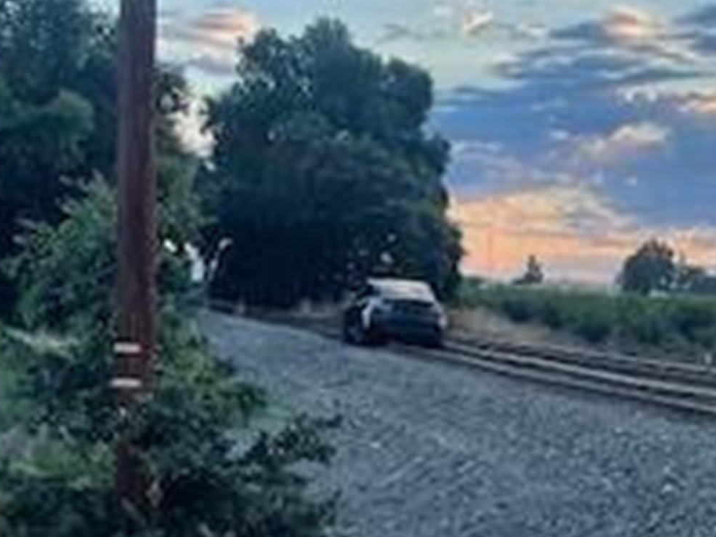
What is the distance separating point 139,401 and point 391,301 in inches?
1598

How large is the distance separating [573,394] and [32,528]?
65.7 feet

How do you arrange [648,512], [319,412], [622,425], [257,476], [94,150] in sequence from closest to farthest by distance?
[257,476] → [648,512] → [622,425] → [319,412] → [94,150]

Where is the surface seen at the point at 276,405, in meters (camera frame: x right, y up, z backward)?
(-0.61, -1.03, -18.40)

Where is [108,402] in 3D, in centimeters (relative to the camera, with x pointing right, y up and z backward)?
(-161, -86, -1591)

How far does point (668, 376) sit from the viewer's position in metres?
42.4

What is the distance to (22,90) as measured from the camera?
69240 mm

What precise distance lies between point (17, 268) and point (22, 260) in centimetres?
10

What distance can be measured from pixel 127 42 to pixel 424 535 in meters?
6.84

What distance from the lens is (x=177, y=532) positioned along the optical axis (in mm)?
15697

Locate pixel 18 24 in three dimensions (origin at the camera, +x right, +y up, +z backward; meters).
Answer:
(-10.18, 7.32, -74.02)

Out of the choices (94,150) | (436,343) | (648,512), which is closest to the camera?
(648,512)

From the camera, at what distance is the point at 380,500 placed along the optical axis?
81.2ft

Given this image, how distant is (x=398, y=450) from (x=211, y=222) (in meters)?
10.5

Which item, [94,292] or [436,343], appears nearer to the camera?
[94,292]

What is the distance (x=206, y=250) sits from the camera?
18.9m

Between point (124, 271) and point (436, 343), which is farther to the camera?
point (436, 343)

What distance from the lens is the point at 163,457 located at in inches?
613

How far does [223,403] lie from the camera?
16.0 meters

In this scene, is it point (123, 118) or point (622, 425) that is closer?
point (123, 118)

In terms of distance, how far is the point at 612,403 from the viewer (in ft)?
107

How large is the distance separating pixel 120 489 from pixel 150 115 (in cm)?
248

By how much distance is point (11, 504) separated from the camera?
52.7ft
